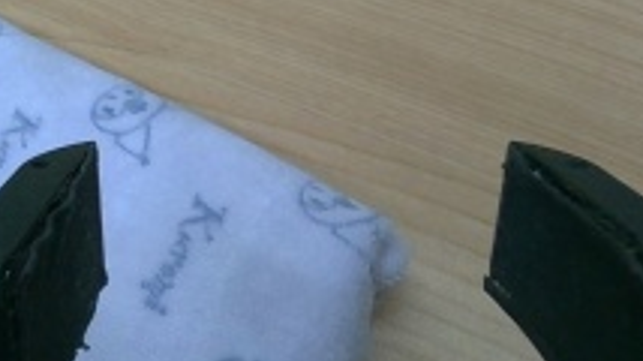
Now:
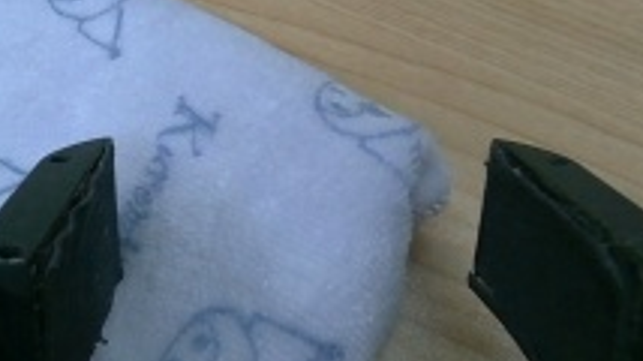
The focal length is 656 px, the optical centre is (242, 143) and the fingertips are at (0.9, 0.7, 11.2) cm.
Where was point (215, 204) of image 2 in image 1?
[223, 278]
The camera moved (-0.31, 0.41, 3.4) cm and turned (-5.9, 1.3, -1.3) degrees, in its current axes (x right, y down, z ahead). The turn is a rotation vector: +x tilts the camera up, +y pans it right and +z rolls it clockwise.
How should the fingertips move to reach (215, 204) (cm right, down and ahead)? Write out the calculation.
Match in image 1: (223, 278)
Lens distortion: small
With the camera's turn undone = (223, 278) rotated by (5.9, -1.3, 1.3) degrees = (206, 208)
Disparity in x = 206 − 215 = -9 px, too small to triangulate
Depth ≈ 10.2 cm
Right of the camera = (x − centre x) × depth / focal length = (215 − 242) × 10.2 / 656 = -0.4 cm
Down from the camera = (y − centre y) × depth / focal length = (204 − 143) × 10.2 / 656 = 0.9 cm
From the fingertips = (right, down, depth) − fingertips = (-0.4, 0.9, 10.2) − (0.9, 0.7, 11.2) = (-1.3, 0.2, -1.0) cm
Between the fingers? yes
